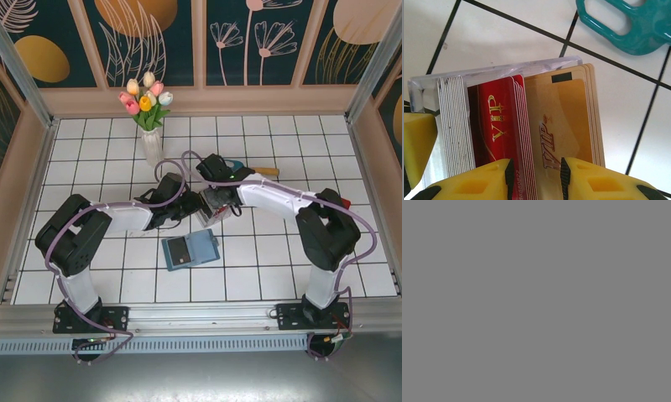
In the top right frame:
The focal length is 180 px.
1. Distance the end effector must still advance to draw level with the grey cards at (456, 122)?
1.5 centimetres.
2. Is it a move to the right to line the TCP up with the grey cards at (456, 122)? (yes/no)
No.
